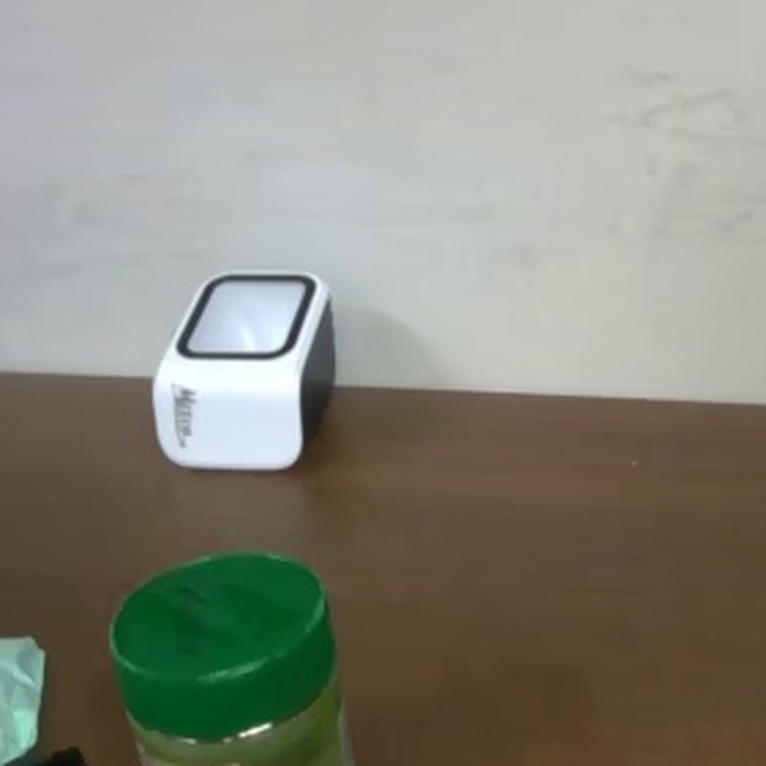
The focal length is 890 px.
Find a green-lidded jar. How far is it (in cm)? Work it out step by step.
Pixel: (222, 631)
Edge pixels: (134, 731), (340, 690)
Span in the image = √((340 - 134)² + (731 - 690)²) = 210 px
Real span ≈ 6.1 cm
Distance from the camera = focal length × real span / span in the image = 890 × 6.1 / 210 = 25.9 cm
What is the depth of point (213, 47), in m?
0.564
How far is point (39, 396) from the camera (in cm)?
65.0
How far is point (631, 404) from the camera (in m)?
0.624
